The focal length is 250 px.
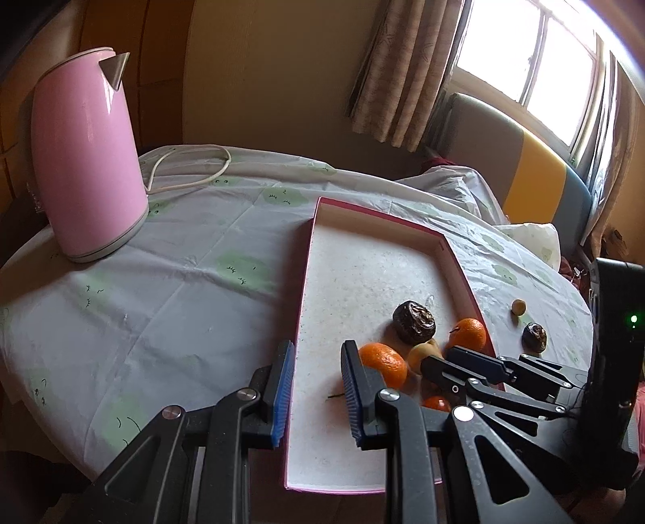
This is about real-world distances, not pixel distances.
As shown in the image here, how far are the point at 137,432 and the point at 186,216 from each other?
0.821 ft

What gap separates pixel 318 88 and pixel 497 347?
1262 mm

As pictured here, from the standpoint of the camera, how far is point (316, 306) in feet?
0.709

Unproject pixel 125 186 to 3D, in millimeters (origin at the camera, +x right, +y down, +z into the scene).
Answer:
(-216, -107, 202)

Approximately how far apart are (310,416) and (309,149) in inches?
51.28

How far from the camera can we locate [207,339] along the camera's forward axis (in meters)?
0.176

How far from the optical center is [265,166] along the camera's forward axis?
36.6 cm

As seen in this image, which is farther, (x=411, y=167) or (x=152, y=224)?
(x=411, y=167)

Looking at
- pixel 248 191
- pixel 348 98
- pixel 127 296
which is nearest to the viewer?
pixel 127 296

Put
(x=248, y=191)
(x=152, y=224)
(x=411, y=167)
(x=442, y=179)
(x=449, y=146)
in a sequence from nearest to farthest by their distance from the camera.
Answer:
(x=152, y=224), (x=248, y=191), (x=442, y=179), (x=449, y=146), (x=411, y=167)

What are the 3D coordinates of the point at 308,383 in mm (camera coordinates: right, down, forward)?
(-6, 73, 168)

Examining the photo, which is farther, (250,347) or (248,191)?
(248,191)

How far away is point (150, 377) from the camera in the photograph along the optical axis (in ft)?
0.470

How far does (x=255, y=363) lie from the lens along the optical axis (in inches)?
6.76

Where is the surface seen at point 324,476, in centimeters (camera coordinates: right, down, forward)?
(0.5, 12.5, 12.3)

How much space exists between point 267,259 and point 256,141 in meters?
1.261

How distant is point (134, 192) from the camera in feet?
0.721

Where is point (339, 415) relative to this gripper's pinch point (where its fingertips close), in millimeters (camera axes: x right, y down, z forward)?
(16, 59, 25)

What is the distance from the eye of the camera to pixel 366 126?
91.6 centimetres

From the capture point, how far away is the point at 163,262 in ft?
0.723

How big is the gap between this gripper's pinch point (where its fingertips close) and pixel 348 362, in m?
0.032

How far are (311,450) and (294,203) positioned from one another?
290 millimetres

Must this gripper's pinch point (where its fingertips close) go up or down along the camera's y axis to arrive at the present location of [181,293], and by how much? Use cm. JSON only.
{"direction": "up", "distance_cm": 2.4}

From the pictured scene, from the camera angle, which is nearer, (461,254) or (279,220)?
(279,220)

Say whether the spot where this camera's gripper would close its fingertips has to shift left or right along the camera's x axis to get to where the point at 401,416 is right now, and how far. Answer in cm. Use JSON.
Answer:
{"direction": "right", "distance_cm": 2.6}

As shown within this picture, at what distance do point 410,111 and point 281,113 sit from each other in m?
0.662

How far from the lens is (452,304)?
0.860 feet
